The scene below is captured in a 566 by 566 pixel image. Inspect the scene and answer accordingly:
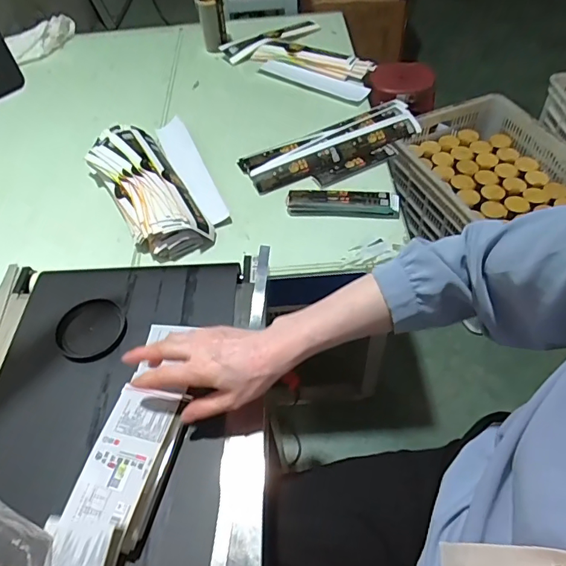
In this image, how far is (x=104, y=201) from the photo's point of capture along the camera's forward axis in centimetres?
91.2

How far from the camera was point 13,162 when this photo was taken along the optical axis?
1.059 meters

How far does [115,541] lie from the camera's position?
447 millimetres

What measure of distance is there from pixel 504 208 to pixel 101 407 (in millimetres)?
1150

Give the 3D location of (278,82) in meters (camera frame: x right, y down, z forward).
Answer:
(-0.011, -0.484, 1.115)

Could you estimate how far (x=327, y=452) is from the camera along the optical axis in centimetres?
114.9

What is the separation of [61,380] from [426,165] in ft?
3.829

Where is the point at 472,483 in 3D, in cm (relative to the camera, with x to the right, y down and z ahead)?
(20.6, 21.8, 50.3)

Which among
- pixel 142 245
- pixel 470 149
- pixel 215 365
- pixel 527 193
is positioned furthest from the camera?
pixel 470 149

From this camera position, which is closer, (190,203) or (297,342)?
(297,342)

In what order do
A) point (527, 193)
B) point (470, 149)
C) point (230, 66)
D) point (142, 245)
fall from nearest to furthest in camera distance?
1. point (142, 245)
2. point (230, 66)
3. point (527, 193)
4. point (470, 149)

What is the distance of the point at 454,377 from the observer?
1219 millimetres

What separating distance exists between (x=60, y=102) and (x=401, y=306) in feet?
3.546

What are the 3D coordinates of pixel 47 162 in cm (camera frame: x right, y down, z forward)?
(-55.8, -28.6, 109.4)

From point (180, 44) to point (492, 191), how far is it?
0.932 m

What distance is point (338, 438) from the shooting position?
117.5 cm

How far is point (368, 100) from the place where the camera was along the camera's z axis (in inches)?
41.35

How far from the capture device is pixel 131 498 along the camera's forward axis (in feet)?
1.530

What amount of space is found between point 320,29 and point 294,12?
0.149m

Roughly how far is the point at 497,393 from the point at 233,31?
1186mm

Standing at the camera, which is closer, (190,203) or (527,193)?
(190,203)

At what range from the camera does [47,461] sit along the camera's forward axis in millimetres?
506

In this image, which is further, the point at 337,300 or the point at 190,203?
the point at 190,203
